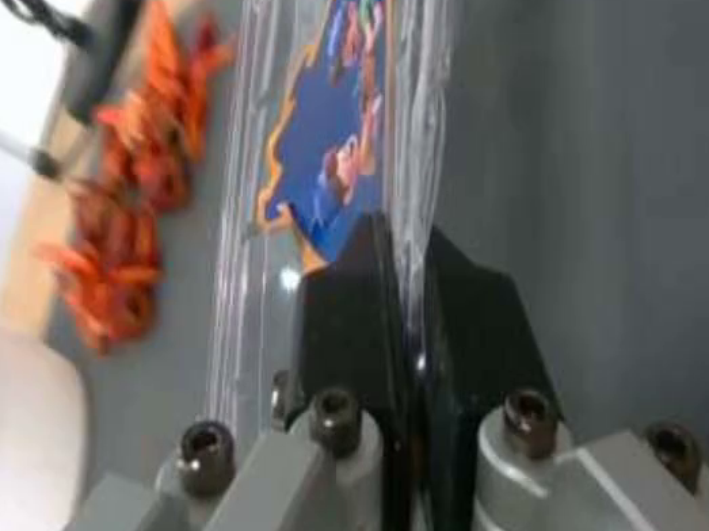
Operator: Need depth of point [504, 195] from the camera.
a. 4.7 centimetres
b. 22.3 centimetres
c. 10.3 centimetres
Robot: b.
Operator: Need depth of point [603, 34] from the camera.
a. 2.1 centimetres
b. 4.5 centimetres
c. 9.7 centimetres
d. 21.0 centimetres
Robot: d.
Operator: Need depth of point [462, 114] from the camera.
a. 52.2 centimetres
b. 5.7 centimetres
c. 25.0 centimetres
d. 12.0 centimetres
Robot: c.
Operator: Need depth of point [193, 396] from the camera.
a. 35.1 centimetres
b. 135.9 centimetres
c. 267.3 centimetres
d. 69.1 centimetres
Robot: a.
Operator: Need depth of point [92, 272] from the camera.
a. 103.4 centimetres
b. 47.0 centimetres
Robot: b.
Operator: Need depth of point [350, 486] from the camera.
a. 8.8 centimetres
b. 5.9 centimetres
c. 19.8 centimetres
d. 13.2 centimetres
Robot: a.
